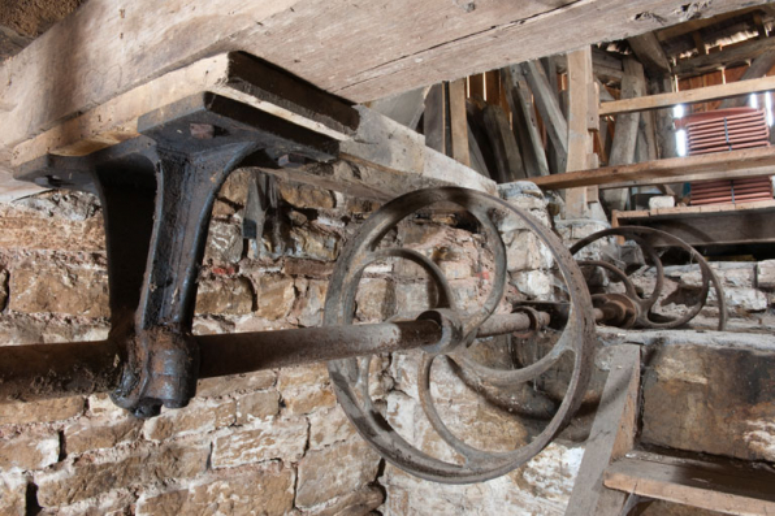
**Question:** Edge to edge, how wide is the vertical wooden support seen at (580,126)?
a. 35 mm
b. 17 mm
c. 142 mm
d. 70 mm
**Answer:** c.

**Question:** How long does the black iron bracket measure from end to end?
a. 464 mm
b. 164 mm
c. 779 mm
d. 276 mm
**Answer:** a.

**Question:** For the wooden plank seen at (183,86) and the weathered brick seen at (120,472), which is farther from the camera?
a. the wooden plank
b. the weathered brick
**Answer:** b.

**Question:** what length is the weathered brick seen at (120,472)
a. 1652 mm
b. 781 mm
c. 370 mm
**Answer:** c.

